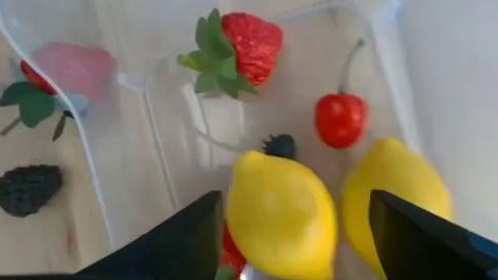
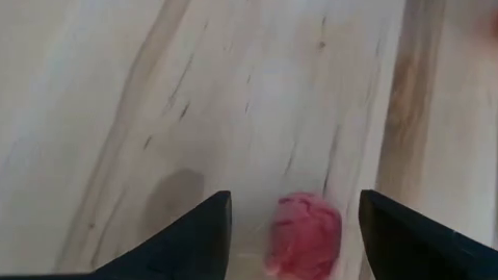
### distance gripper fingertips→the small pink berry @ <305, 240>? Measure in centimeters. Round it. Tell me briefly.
The distance separating the small pink berry @ <305, 240> from the fingertips is 2cm.

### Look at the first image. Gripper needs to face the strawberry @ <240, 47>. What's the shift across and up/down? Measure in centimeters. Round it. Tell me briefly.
To line the gripper up with the strawberry @ <240, 47>, it should move 2cm left and 5cm up.

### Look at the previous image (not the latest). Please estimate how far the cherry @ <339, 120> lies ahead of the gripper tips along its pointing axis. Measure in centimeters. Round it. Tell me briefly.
Depth-wise, along the approach, the cherry @ <339, 120> lies in front of the fingers by 4cm.

